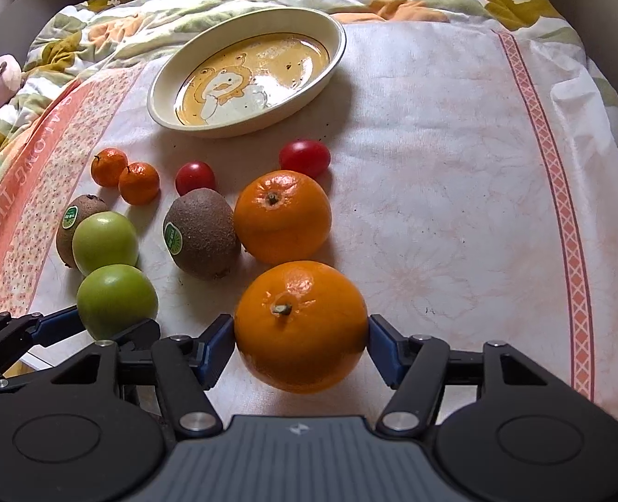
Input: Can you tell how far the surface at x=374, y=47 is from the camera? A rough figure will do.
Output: ~30 centimeters
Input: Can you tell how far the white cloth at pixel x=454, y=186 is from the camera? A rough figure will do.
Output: ~22 centimeters
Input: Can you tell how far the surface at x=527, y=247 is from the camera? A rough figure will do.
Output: ~19 centimeters
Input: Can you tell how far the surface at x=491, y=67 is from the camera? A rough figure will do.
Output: ~26 centimeters
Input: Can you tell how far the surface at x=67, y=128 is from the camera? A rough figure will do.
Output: ~38 centimeters
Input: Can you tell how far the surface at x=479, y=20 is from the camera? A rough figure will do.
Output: ~54 centimeters
